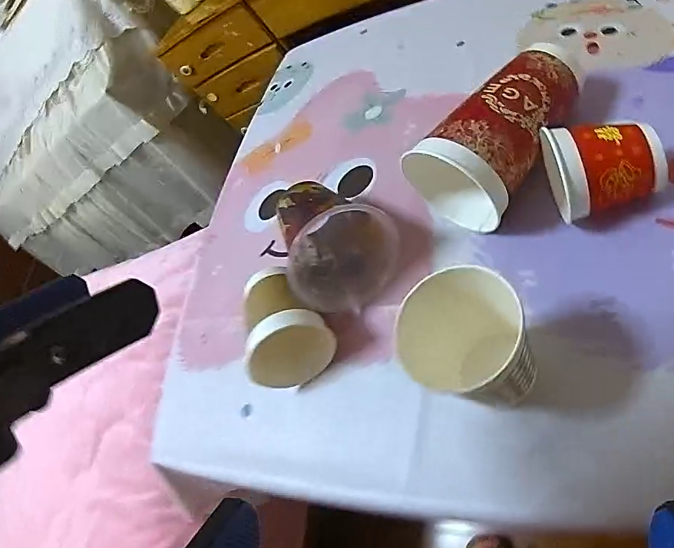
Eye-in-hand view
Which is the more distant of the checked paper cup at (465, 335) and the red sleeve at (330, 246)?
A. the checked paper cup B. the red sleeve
B
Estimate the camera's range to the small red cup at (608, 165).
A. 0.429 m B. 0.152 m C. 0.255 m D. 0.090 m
C
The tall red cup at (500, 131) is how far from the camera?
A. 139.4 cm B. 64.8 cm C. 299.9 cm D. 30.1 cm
D
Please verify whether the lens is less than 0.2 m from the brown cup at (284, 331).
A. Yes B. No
B
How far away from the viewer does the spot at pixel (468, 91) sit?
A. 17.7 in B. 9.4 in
A
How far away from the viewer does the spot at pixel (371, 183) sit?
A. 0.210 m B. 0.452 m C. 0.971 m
B
